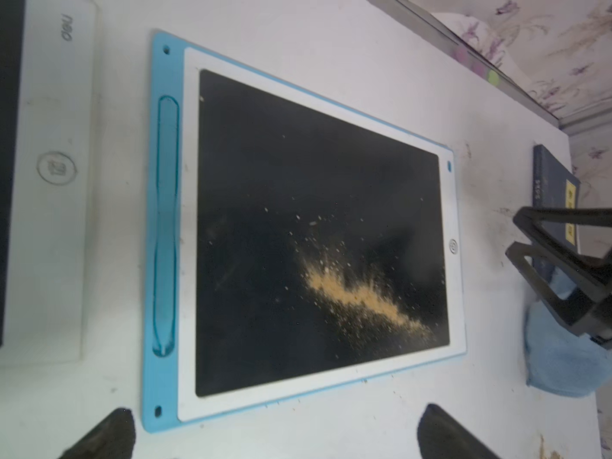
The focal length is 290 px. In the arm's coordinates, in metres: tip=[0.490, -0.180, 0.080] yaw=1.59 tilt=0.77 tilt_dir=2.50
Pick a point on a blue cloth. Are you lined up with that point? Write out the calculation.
Blue cloth: at (572, 366)
Where the gripper would land if lowered straight down: (211, 371)
Gap right in the image ≈ 0.390 m
Gap up in the image ≈ -0.037 m
Image right, in the arm's axes = (cos(yaw), sin(yaw)) = (cos(1.59), sin(1.59)) = (-0.019, 1.000)
Image up, in the arm's axes = (-sin(yaw), cos(yaw)) = (-1.000, -0.019)
Move = gap right × image right + gap up × image up = 0.390 × (-0.019, 1.000) + (-0.037) × (-1.000, -0.019) = (0.030, 0.391) m
New position = tip + move = (0.490, -0.180) + (0.030, 0.391) = (0.520, 0.211) m
Distance to move = √(0.030² + 0.391²) = 0.392 m
Lined up (within 0.02 m)? 0.392 ≥ 0.02, so no
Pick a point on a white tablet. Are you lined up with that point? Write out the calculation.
White tablet: at (303, 273)
Where the gripper would land if lowered straight down: (211, 371)
Gap right in the image ≈ 0.060 m
Gap up in the image ≈ 0.051 m
Image right, in the arm's axes = (cos(yaw), sin(yaw)) = (cos(1.59), sin(1.59)) = (-0.019, 1.000)
Image up, in the arm's axes = (-sin(yaw), cos(yaw)) = (-1.000, -0.019)
Move = gap right × image right + gap up × image up = 0.060 × (-0.019, 1.000) + 0.051 × (-1.000, -0.019) = (-0.052, 0.059) m
New position = tip + move = (0.490, -0.180) + (-0.052, 0.059) = (0.438, -0.121) m
Distance to move = √((-0.052)² + 0.059²) = 0.079 m
Lined up (within 0.02 m)? 0.079 ≥ 0.02, so no
